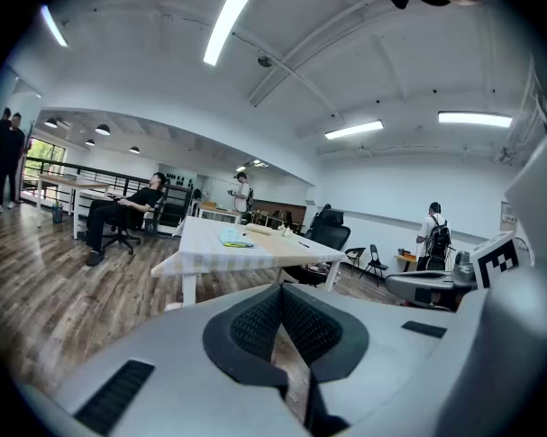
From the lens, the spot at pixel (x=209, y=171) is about 18 ft away.
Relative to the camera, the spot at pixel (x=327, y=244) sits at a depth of 6 ft.
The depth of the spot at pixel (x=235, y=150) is 10 ft.
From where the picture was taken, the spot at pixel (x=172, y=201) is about 9 ft away.
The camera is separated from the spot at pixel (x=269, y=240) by 3 ft.
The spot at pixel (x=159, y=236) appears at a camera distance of 8 ft.
